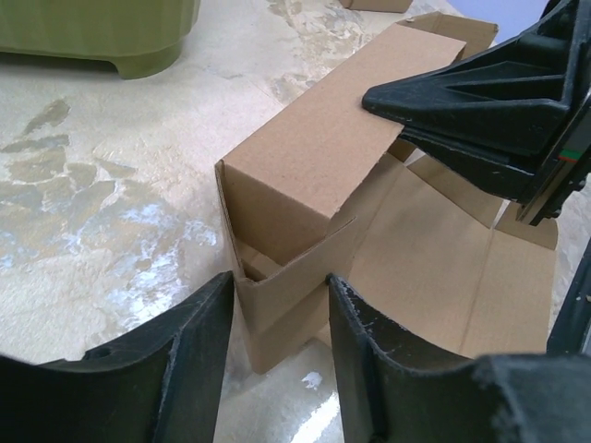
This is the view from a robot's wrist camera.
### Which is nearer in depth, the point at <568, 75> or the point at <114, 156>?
The point at <568, 75>

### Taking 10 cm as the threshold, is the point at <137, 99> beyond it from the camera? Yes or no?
Yes

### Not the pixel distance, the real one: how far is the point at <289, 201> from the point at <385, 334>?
About 6.2 cm

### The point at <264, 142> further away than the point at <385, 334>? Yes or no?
Yes

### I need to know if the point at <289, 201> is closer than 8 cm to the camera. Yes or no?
No

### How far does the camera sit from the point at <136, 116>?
About 24.0 cm

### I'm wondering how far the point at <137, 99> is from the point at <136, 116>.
About 1.7 cm

